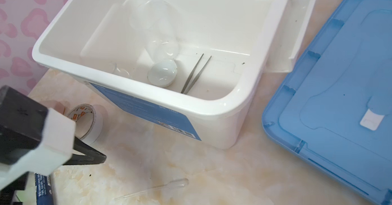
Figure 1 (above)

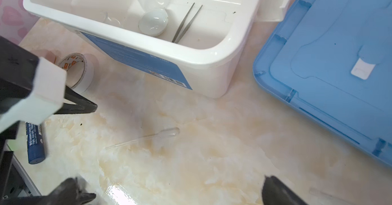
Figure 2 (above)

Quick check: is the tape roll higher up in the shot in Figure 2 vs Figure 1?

Yes

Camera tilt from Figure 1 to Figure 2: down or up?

Down

